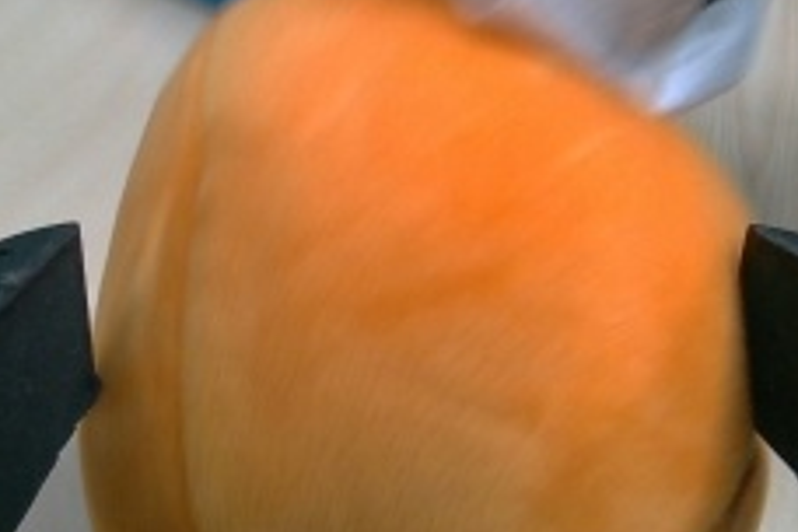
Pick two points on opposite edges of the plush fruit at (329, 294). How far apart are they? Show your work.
True size ≈ 7.9 cm
Endpoints: (103, 294), (736, 294)
Size in pixels = 736 - 103 = 633 px
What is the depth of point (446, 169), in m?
0.093
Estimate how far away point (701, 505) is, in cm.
8.0
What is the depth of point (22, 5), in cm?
31.2
